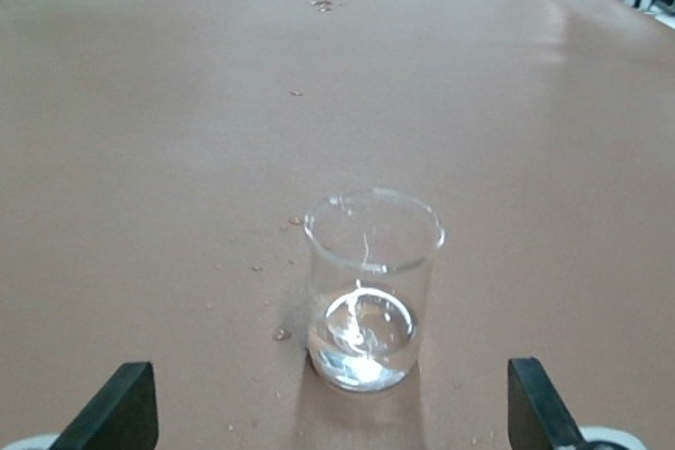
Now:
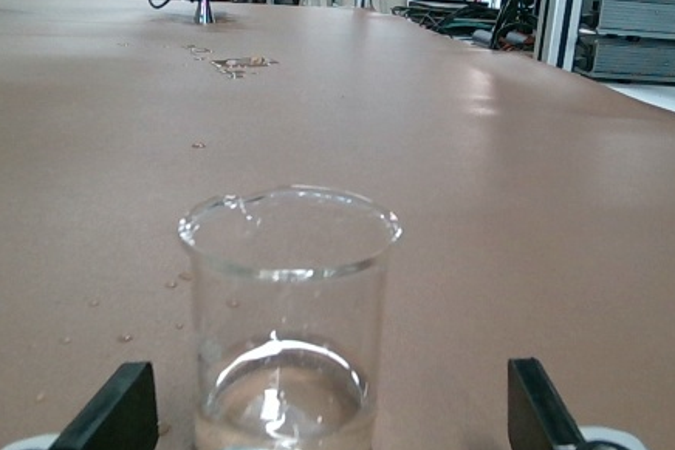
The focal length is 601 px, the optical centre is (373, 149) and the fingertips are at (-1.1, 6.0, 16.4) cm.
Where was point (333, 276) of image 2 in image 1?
[397, 271]
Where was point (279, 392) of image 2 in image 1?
[360, 319]
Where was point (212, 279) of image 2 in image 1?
[323, 259]
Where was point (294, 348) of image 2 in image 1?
[371, 294]
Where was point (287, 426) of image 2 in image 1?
[364, 344]
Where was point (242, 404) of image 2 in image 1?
[337, 326]
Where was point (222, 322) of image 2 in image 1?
[328, 280]
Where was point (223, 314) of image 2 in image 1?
[329, 276]
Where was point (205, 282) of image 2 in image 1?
[318, 259]
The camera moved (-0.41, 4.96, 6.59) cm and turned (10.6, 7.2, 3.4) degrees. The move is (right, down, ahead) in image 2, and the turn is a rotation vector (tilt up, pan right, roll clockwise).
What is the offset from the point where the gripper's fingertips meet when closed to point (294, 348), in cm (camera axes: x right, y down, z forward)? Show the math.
In image 1: (371, 294)
Lens distortion: small
With the camera's turn undone = (371, 294) rotated by (-10.6, -7.2, -3.4) degrees = (305, 423)
Disparity in y = 423 - 348 = 75 px
Pixels from centre = 423 - 149 = 274 px
Depth = (focal length * move down - pixels from centre * move ahead) / disparity = (601 * 4.96 - 274 * 6.59) / 75 = (2980.96 - 1805.66) / 75 = 1175.3 / 75 = 15.7 cm
Right of the camera = (x - centre x) * depth / focal length = (294 - 373) * 15.7 / 601 = -2.1 cm
Down from the camera = (y - centre y) * depth / focal length = (348 - 149) * 15.7 / 601 = 5.2 cm
From the fingertips = (right, down, depth) - fingertips = (-2.1, 5.2, 15.7) - (-1.1, 6.0, 16.4) = (-1.0, -0.8, -0.7) cm
Is that point where the fingertips would close? yes
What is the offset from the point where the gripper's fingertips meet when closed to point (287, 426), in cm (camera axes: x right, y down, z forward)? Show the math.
In image 1: (364, 344)
Lens distortion: small
With the camera's turn undone = (364, 344) rotated by (-10.6, -7.2, -3.4) degrees = (300, 481)
Disparity in y = 481 - 426 = 55 px
Pixels from centre = 481 - 149 = 332 px
Depth = (focal length * move down - pixels from centre * move ahead) / disparity = (601 * 4.96 - 332 * 6.59) / 55 = (2980.96 - 2187.88) / 55 = 793.08 / 55 = 14.4 cm
Right of the camera = (x - centre x) * depth / focal length = (287 - 373) * 14.4 / 601 = -2.1 cm
Down from the camera = (y - centre y) * depth / focal length = (426 - 149) * 14.4 / 601 = 6.6 cm
From the fingertips = (right, down, depth) - fingertips = (-2.1, 6.6, 14.4) - (-1.1, 6.0, 16.4) = (-1.0, 0.6, -2.0) cm
Is that point where the fingertips would close? yes
